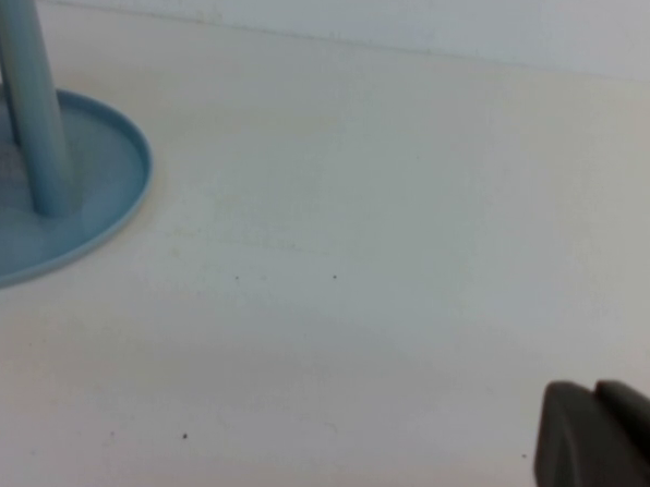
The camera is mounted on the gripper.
z offset pixel <537, 165> from pixel <3, 454> (centimeters)	19.7
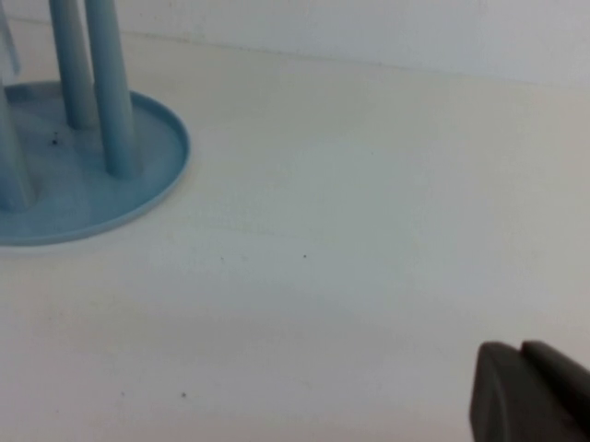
z offset pixel <529, 240> from pixel <188, 270> (centimeters)	5.1
